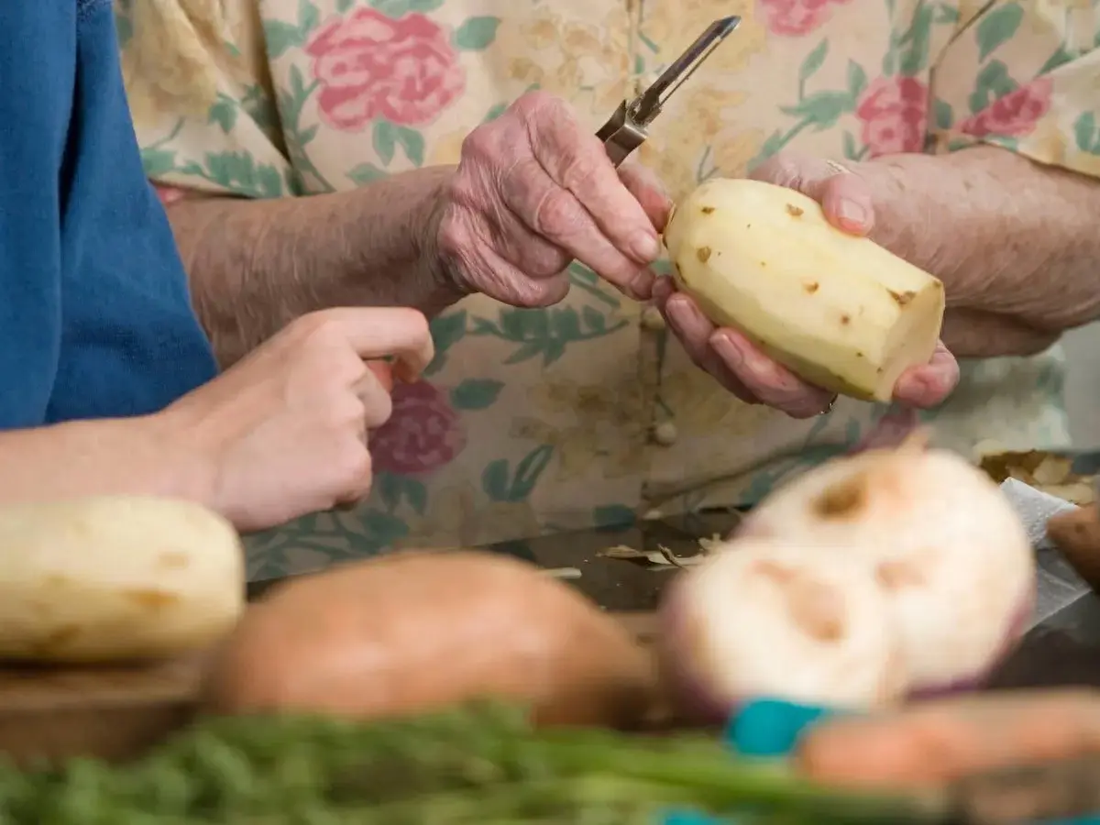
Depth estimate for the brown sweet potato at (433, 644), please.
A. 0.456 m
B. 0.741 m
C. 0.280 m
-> B
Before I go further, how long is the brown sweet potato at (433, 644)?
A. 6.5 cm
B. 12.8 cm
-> B
